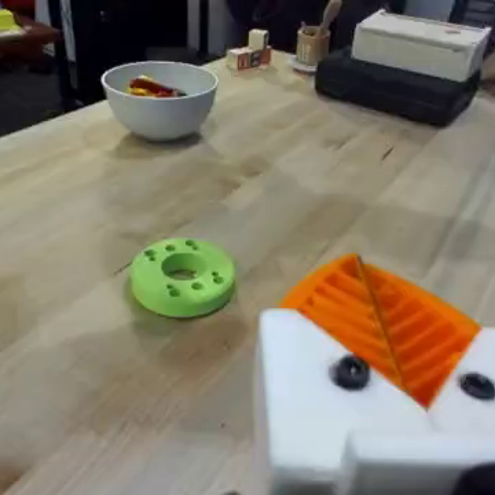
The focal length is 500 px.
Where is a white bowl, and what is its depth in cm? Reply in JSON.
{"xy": [162, 118], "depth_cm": 61.6}
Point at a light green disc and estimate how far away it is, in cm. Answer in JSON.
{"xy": [180, 268], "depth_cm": 44.2}
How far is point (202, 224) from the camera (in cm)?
51.5
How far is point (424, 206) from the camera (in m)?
0.570
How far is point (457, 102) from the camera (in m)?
0.753
